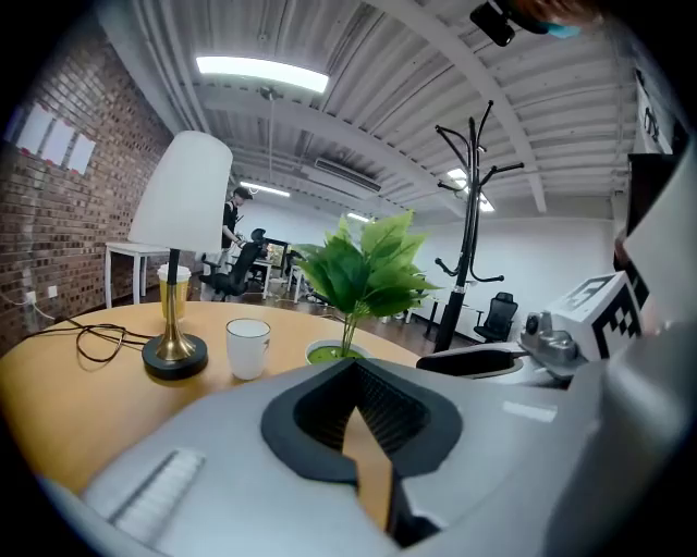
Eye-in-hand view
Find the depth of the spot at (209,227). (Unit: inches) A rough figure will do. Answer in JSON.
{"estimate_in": 7}
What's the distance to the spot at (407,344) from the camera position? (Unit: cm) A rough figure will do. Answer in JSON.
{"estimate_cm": 242}
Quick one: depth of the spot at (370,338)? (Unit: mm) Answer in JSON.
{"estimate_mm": 553}
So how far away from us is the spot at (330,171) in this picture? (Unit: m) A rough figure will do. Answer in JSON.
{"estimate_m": 2.60}
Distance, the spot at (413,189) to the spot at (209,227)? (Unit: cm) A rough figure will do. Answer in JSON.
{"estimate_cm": 382}
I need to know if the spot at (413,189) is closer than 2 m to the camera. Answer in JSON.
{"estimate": false}
